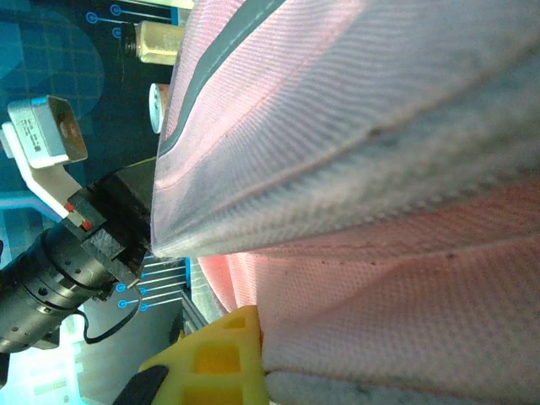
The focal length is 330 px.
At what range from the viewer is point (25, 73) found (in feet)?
1.74

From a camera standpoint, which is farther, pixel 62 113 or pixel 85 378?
pixel 85 378

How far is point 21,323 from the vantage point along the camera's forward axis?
222 mm

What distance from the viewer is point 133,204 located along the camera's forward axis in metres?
0.22

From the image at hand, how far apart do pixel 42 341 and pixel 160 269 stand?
1.551 feet

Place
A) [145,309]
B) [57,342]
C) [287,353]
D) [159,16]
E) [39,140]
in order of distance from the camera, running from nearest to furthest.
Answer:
1. [287,353]
2. [39,140]
3. [57,342]
4. [159,16]
5. [145,309]

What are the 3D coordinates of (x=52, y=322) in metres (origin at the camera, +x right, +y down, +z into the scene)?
(-0.155, 0.083, 0.232)

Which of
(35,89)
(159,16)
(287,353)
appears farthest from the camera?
(159,16)

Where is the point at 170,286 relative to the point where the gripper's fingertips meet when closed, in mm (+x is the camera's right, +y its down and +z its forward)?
(-224, 143, 633)

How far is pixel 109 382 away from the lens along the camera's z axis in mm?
690

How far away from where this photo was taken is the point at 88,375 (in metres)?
0.67

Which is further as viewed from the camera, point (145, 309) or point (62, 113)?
point (145, 309)

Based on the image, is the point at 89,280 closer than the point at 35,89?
Yes

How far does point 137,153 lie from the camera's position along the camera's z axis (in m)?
0.64

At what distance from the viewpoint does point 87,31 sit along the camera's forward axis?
56.1 centimetres

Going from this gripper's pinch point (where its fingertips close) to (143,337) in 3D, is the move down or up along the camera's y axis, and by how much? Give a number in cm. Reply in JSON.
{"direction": "down", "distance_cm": 25.3}

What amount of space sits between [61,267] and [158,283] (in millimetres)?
517

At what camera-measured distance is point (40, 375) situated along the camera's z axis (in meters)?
0.62

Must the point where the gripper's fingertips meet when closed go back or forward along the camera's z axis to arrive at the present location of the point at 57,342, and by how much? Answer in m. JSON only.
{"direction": "forward", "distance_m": 0.166}

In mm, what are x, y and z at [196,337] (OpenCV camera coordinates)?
(-17, 30, 74)

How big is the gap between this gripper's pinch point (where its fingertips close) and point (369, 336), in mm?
45

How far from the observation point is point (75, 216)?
0.20m

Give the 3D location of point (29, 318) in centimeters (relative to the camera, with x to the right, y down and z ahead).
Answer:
(-16.5, 7.7, 22.3)

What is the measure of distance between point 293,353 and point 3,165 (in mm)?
660

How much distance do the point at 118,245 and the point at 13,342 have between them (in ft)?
0.37

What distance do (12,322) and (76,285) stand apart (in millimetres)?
48

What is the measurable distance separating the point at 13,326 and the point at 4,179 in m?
0.44
